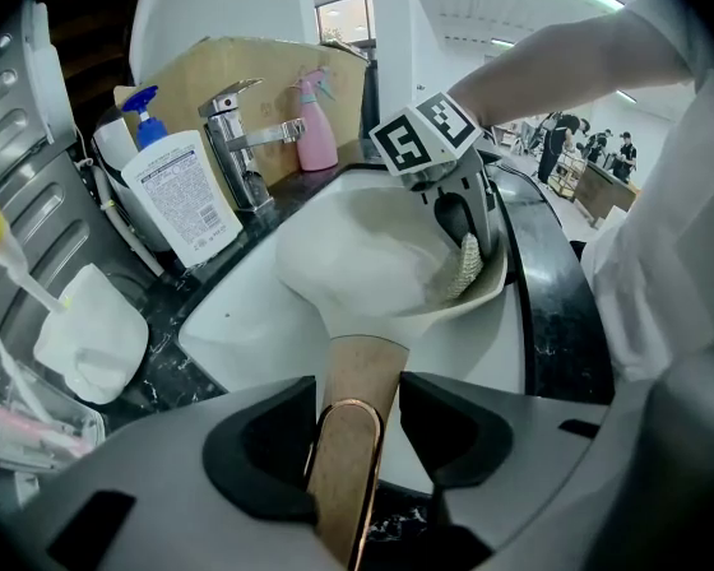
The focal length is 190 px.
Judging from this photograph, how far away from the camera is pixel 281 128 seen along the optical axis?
161 mm

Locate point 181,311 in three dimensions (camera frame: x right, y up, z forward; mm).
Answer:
(-183, -28, 159)

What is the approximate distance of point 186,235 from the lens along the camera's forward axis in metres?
0.17

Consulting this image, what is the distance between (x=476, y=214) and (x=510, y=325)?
0.12 meters

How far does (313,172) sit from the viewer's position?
0.37m

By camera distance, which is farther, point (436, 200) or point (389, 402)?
point (436, 200)

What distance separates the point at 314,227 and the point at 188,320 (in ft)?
0.67

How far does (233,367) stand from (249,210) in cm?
23.7

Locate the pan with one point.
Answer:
(364, 261)

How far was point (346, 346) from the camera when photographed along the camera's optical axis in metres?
0.12

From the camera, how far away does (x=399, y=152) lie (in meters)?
0.18

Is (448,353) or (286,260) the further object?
(286,260)

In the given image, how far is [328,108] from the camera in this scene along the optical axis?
37.7 centimetres

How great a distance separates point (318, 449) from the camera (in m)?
0.08

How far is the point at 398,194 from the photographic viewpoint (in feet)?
0.98

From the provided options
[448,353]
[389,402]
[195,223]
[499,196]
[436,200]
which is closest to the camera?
[389,402]

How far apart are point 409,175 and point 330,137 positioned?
266 millimetres

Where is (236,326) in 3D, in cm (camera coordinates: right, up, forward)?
(-13.1, -4.6, 18.7)
